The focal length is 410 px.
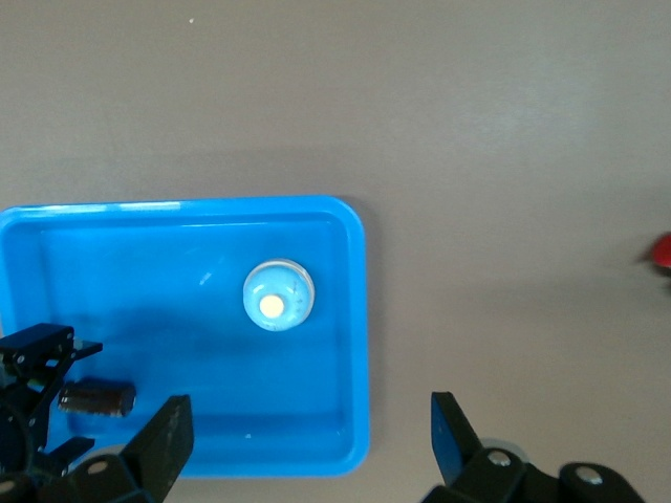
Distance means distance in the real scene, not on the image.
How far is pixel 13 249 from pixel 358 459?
0.36 m

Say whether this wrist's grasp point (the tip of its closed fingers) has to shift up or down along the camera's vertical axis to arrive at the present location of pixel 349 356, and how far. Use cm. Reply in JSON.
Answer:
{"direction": "down", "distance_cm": 3.2}

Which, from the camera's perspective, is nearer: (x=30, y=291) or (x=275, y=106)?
(x=275, y=106)

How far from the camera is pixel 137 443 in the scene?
115 mm

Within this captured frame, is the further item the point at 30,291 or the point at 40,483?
the point at 30,291

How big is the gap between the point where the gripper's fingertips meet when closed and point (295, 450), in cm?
27.0

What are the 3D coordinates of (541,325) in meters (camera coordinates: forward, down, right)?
(0.378, 0.068, 0.191)

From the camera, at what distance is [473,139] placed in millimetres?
350

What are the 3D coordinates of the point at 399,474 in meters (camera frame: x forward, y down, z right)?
(0.412, 0.226, 0.063)

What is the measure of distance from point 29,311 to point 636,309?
565 mm

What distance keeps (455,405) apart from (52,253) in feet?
1.29

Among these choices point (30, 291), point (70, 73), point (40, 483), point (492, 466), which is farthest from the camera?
point (30, 291)

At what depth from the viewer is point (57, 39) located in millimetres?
346

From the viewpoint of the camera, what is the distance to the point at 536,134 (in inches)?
13.68

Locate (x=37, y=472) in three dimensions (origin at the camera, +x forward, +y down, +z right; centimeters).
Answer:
(28.4, 15.4, -21.2)

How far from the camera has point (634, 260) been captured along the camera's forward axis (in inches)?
14.35

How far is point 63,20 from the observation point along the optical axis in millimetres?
343

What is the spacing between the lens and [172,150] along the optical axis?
360 mm

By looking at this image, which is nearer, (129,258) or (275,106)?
(275,106)

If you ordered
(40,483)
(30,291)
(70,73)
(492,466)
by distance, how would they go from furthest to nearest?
1. (30,291)
2. (70,73)
3. (40,483)
4. (492,466)

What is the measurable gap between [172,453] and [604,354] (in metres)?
0.40

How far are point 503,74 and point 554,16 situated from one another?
0.194 feet

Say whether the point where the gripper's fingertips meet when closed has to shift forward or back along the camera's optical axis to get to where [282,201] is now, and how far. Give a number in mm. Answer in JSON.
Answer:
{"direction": "forward", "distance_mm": 169}

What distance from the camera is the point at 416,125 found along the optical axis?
34.9 centimetres

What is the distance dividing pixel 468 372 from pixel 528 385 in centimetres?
6.1

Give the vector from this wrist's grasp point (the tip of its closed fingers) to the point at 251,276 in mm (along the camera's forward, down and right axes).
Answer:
(191, -40, -65)

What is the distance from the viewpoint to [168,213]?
33.7 cm
